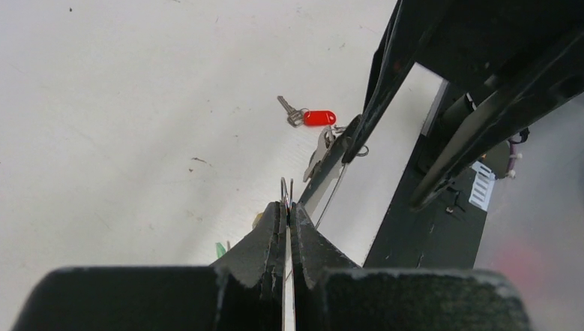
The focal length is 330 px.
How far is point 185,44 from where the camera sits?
17.60 inches

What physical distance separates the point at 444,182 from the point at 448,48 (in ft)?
0.22

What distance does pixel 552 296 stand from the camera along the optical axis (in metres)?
0.41

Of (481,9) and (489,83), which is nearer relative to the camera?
(481,9)

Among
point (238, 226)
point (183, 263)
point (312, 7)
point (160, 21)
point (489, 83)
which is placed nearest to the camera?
point (489, 83)

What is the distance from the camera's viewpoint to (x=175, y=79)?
0.42 meters

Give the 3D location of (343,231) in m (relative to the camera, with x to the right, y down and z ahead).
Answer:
(0.061, 0.078, 0.384)

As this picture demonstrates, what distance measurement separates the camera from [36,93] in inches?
14.84

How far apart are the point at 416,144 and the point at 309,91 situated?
0.17 metres

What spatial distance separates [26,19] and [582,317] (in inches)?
31.71

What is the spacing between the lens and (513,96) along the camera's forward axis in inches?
5.05

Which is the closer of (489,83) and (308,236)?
(308,236)

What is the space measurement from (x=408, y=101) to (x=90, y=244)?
44.7cm

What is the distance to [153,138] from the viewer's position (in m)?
0.38

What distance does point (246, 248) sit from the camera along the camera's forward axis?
90mm

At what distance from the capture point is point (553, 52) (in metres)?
0.12

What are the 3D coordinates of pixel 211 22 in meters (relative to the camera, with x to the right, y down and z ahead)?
(-0.117, -0.206, 0.472)

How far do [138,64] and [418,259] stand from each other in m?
0.43

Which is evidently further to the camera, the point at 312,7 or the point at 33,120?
the point at 312,7

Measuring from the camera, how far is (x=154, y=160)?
0.37 meters

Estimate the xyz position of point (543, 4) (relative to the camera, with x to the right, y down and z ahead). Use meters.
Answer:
(0.097, -0.062, 0.125)

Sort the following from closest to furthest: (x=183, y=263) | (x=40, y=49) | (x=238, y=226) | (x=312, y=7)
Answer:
1. (x=183, y=263)
2. (x=238, y=226)
3. (x=40, y=49)
4. (x=312, y=7)

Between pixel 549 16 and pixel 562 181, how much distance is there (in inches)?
19.10
